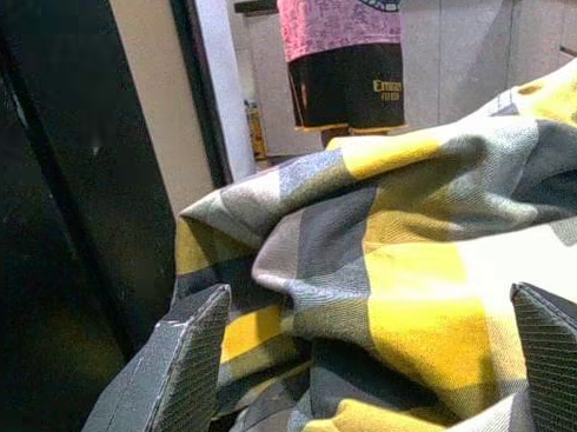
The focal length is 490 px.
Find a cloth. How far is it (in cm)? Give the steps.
Position in the image: (337, 2)
Endpoints: (278, 10), (397, 10)
Span in the image = 397 - 278 = 119 px
Actual span ~ 28.3 cm
Depth = focal length * actual span / span in the image = 490 * 28.3 / 119 = 116.5 cm
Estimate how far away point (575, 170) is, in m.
0.17
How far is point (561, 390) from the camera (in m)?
0.09
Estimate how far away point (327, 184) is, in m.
0.20
